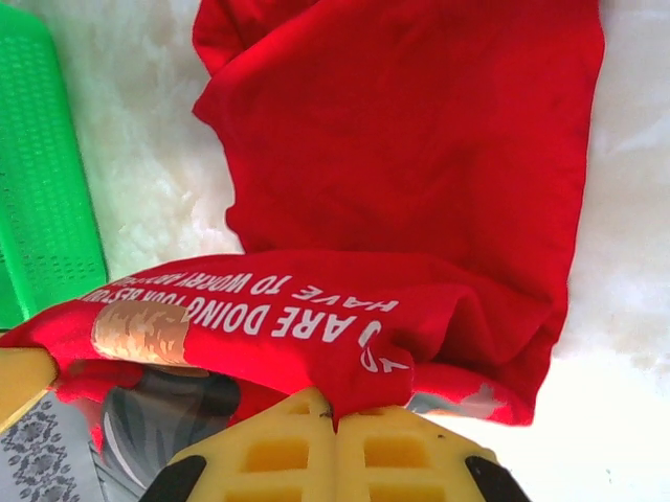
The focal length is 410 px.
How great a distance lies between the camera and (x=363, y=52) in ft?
0.704

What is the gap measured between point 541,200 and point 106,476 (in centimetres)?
80.2

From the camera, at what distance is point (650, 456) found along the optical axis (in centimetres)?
19.4

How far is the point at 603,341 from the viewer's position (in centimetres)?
19.4

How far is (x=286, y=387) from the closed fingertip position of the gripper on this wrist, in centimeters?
1.4

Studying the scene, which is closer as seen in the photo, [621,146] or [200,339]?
[200,339]

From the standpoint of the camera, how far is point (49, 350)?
184 millimetres

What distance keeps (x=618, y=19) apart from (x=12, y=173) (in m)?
0.474

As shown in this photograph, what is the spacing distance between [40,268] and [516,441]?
0.447 metres

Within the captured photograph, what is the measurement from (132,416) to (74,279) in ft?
1.235

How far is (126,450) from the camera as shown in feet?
0.435

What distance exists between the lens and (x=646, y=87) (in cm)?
16.2

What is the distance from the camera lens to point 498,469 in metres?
0.060

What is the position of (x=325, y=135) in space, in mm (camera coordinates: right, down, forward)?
(-6, -70, 239)

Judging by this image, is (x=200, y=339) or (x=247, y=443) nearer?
(x=247, y=443)

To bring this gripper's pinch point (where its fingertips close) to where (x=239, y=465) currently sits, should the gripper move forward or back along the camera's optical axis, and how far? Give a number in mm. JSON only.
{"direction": "back", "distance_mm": 30}

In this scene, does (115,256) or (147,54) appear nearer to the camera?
(147,54)

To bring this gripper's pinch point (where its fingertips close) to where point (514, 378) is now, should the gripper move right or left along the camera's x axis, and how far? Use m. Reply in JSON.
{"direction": "right", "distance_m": 0.086}

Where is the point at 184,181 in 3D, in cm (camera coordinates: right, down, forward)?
(-12.9, -6.4, 35.3)

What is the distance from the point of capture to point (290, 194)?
26.1cm

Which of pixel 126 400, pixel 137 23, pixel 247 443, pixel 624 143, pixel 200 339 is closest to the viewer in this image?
pixel 247 443

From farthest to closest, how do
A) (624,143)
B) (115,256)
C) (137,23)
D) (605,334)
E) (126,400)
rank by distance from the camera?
1. (115,256)
2. (137,23)
3. (605,334)
4. (624,143)
5. (126,400)

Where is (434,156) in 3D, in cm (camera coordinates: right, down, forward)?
(5.1, -5.0, 20.9)

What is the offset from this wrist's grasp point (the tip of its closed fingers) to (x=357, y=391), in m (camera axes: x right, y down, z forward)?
(0.004, -0.008, -0.012)

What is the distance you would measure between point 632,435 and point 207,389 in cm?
20.1

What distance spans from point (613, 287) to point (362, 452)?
0.173m

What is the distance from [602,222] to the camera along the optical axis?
7.17 inches
